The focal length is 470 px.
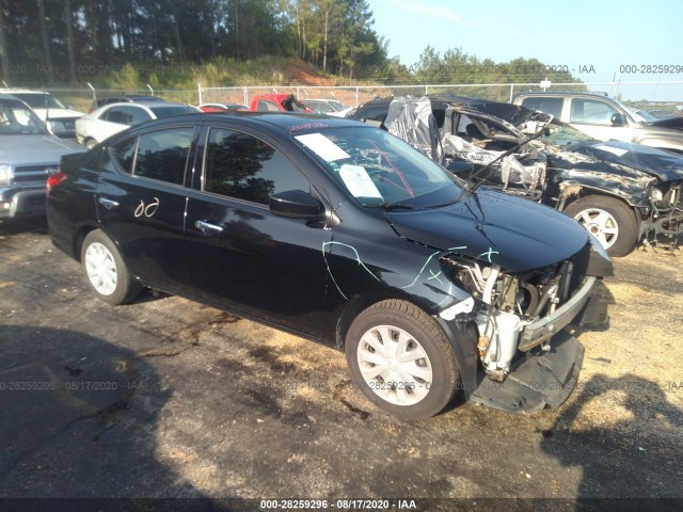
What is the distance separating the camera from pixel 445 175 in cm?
388

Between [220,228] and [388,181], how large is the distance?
121 cm

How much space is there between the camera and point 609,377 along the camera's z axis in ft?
10.8

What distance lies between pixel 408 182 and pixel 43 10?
42067 mm

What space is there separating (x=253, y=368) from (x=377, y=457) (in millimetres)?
1184

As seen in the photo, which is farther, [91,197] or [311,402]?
[91,197]

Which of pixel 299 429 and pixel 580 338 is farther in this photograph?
pixel 580 338

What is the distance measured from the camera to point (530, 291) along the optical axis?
9.50ft

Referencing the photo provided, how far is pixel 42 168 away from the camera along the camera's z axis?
6078 mm

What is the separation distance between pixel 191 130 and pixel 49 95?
1298 centimetres

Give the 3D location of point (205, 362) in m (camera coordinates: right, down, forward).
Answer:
(-0.98, 0.76, 3.40)

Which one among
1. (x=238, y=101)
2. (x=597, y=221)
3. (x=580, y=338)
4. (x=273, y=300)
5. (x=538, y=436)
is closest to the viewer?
(x=538, y=436)

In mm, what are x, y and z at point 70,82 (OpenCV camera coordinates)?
(-20414, -13086, 35594)

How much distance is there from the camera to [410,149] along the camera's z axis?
4016 millimetres

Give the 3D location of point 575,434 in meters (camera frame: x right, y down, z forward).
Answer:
(1.35, 1.03, 2.71)

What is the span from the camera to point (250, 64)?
42438mm

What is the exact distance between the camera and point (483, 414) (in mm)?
2889

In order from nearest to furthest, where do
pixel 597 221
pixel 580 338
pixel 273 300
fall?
pixel 273 300, pixel 580 338, pixel 597 221

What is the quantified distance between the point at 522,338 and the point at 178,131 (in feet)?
9.29

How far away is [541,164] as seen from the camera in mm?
5906

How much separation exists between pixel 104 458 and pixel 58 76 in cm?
4355

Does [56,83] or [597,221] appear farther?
[56,83]

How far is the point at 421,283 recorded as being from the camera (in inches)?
102
